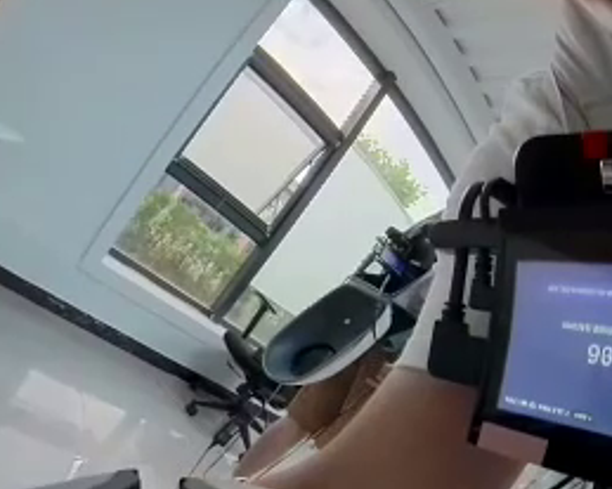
Is the spot at pixel (147, 431) more in the foreground than the spot at pixel (112, 62)? Return a boolean. true
Say which is more distant from the camera: the spot at pixel (173, 10) or the spot at pixel (168, 213). the spot at pixel (168, 213)
How much distance separates the camera from the spot at pixel (391, 109)? 10.0 feet
How far away does the spot at pixel (152, 355) sit from the point where this was shot? 6.5 feet
Estimate the distance that separates the spot at pixel (48, 336) and the spot at pixel (168, 213). 3.6 feet
